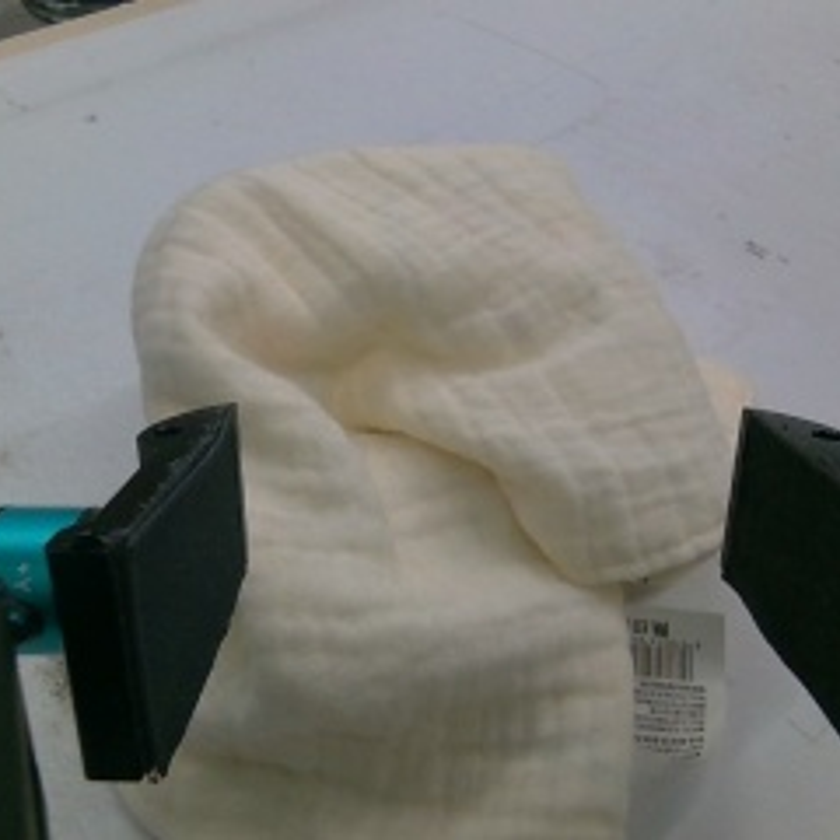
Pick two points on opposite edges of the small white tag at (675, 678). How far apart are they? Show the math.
True span ~ 2.8 cm
Edge pixels: (675, 610), (675, 754)
Span in pixels = 754 - 610 = 144 px
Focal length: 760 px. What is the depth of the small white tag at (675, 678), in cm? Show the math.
Distance from the camera = focal length * true span / span in pixels = 760 * 2.8 / 144 = 14.8 cm
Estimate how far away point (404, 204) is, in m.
0.16
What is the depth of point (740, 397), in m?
0.21
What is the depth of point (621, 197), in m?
0.29
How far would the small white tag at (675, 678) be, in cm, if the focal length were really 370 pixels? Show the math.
Distance from the camera = focal length * true span / span in pixels = 370 * 2.8 / 144 = 7.2 cm
